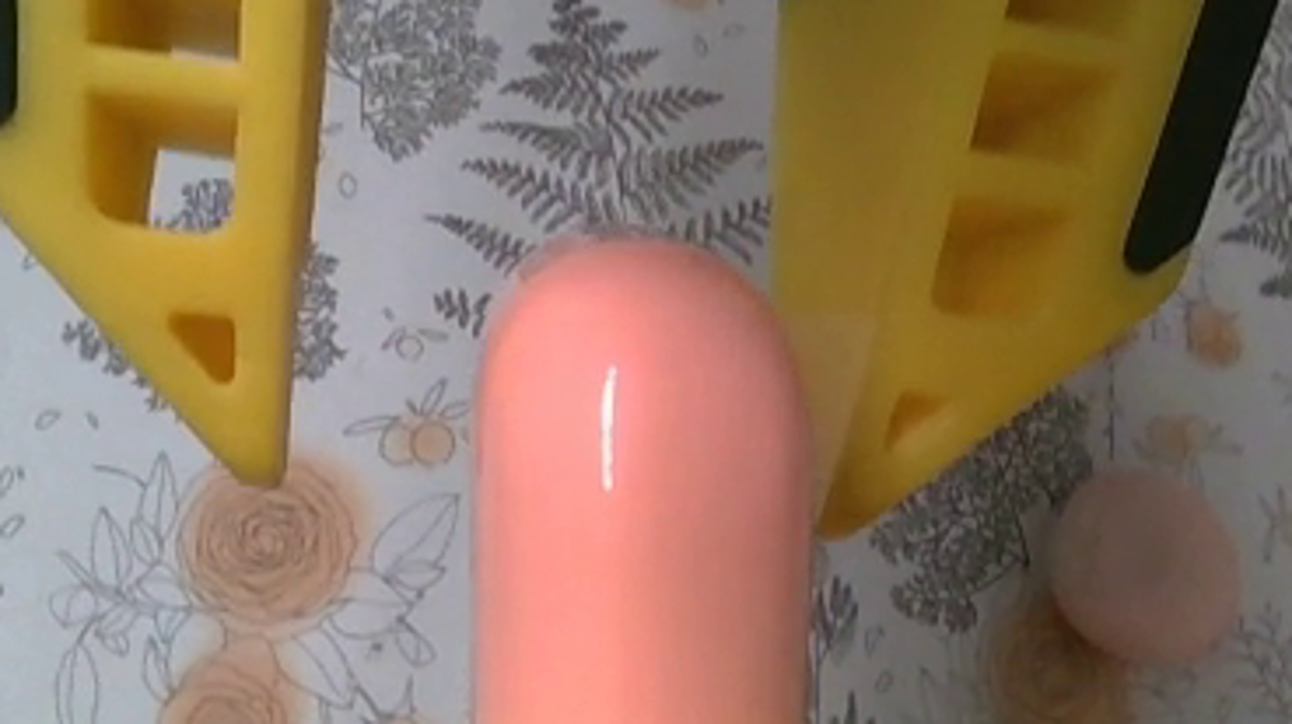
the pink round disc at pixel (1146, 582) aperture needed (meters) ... 0.048
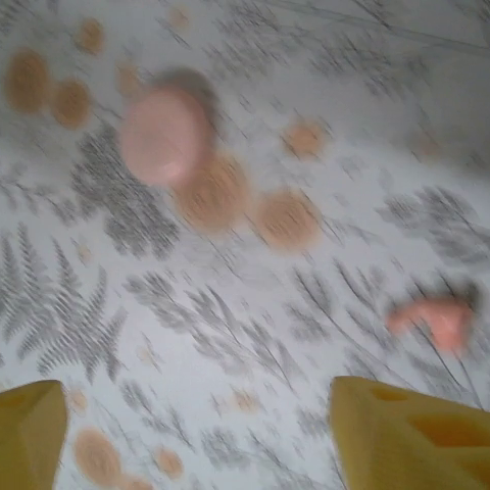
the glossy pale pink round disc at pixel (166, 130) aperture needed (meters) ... 0.048
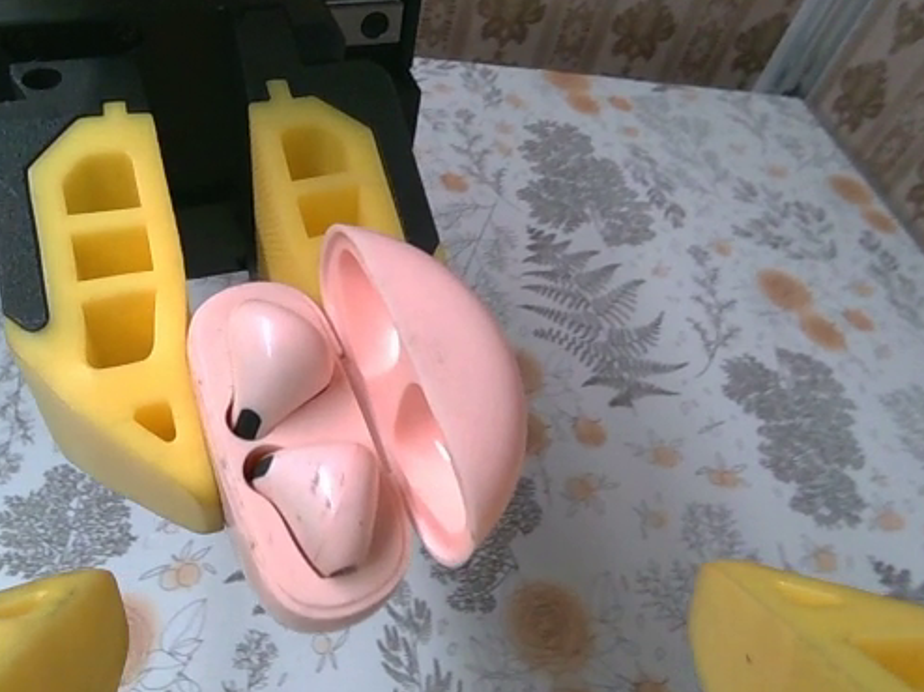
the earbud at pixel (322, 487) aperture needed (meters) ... 0.013
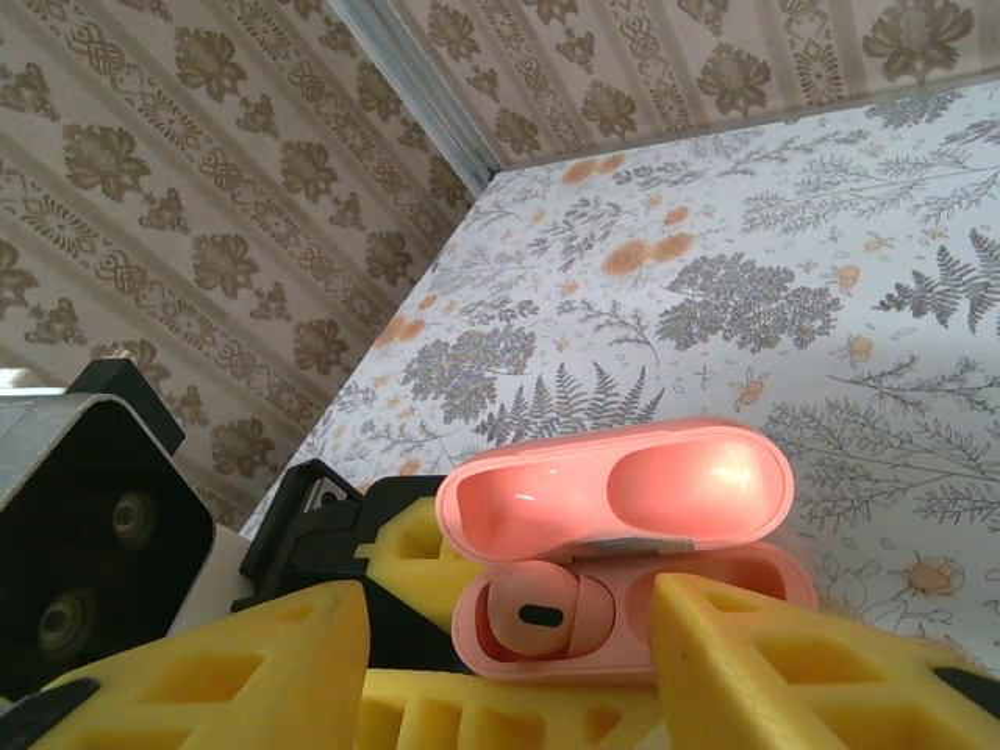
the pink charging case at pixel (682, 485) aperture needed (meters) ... 0.022
